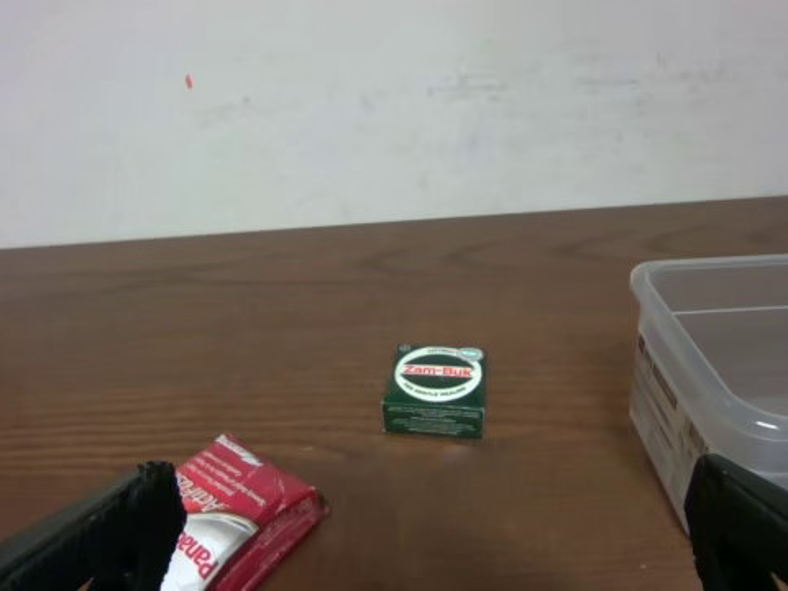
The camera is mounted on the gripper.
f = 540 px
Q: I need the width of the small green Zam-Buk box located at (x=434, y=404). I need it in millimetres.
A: 59 millimetres
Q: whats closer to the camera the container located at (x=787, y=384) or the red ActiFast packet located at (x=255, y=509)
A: The red ActiFast packet
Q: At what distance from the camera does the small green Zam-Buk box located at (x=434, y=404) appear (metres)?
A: 0.321 metres
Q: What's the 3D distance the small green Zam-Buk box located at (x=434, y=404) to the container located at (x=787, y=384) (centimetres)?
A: 23.3 centimetres
